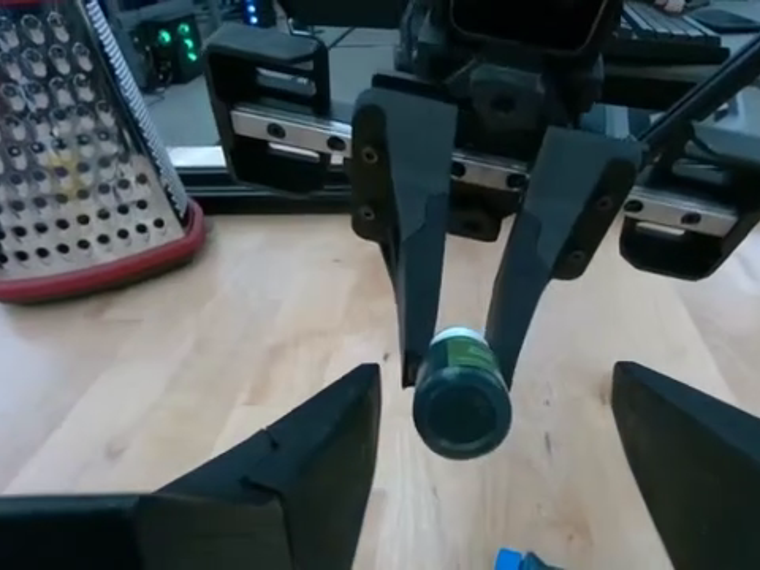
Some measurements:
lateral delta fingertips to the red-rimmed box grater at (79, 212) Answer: Left 26.6 cm
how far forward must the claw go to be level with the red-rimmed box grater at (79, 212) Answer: Approx. 25.3 cm
